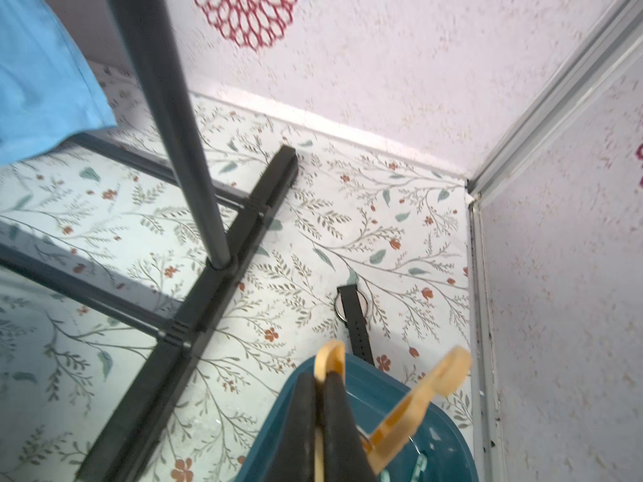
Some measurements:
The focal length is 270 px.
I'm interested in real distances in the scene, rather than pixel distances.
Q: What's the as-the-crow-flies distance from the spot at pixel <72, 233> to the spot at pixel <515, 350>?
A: approx 0.560 m
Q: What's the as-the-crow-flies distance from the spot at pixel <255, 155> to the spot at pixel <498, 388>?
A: approx 0.456 m
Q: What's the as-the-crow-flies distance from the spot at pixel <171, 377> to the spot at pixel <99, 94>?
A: approx 0.364 m
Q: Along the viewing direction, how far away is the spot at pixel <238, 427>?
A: Maybe 0.256 m.
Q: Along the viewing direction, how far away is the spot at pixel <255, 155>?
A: Maybe 0.427 m.
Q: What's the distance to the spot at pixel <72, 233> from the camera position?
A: 0.322 m or so.
